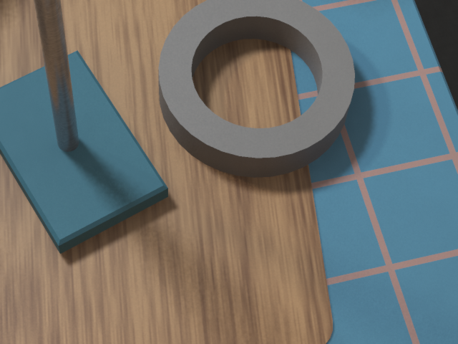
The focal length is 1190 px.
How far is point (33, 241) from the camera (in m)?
0.66
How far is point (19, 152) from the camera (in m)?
0.67
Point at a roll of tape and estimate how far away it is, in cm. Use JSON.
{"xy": [242, 142], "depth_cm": 66.4}
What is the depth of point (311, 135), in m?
0.67
